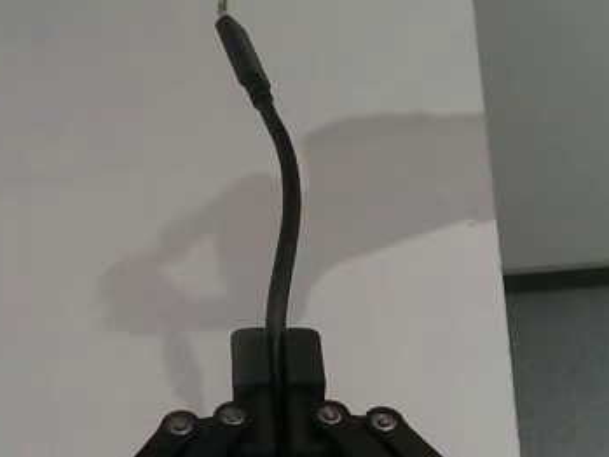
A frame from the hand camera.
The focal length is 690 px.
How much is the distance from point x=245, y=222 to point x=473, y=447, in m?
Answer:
0.169 metres.
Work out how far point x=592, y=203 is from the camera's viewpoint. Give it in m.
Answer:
1.204 metres.
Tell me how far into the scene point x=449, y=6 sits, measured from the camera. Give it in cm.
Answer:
48.7 centimetres.
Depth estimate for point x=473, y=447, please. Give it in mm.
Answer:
280 millimetres.
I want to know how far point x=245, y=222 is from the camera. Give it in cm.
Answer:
37.6 centimetres.
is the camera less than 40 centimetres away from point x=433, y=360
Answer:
Yes.
